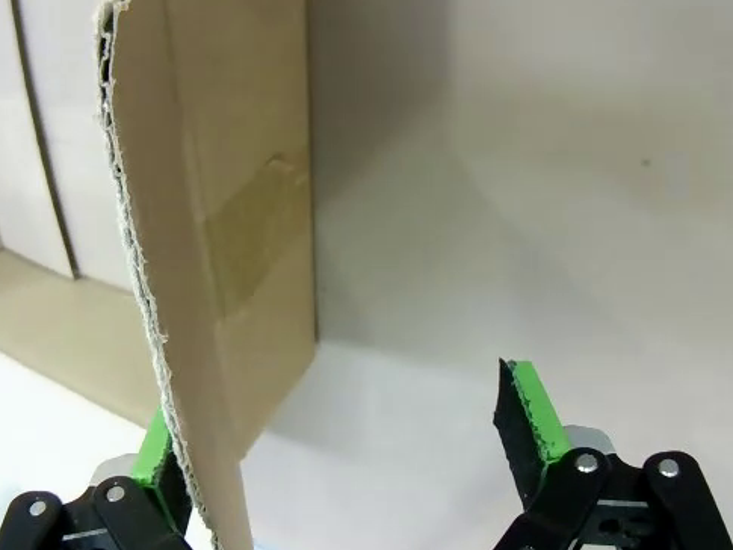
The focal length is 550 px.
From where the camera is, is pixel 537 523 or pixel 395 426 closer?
pixel 537 523

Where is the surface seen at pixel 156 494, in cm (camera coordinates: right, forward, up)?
(-4.4, 10.4, -4.7)

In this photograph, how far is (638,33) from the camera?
0.654 ft

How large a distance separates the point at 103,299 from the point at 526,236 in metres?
0.315

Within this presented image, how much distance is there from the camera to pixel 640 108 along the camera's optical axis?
8.50 inches

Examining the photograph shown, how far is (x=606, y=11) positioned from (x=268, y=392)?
257mm

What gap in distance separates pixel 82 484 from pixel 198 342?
0.242m

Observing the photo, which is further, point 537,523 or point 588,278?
point 588,278

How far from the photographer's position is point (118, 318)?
38.1cm

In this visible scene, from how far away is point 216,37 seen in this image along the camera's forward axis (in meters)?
0.175

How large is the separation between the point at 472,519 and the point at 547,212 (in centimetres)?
27.1

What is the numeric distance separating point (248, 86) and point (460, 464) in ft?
0.967

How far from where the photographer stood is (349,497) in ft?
1.499

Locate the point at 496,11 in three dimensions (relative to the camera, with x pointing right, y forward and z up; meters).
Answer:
(0.058, 0.218, 0.114)

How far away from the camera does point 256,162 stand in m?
0.231

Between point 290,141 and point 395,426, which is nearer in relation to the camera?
point 290,141

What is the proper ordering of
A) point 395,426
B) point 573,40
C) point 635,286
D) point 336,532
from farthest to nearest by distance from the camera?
point 336,532
point 395,426
point 635,286
point 573,40

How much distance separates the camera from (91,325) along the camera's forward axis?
372mm

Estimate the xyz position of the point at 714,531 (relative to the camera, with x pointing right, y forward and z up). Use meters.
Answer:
(0.062, 0.076, -0.045)

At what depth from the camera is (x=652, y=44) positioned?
19.9 cm

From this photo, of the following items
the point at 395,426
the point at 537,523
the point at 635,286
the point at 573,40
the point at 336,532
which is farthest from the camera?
the point at 336,532

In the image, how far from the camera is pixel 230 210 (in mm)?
218

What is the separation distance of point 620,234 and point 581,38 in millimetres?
95
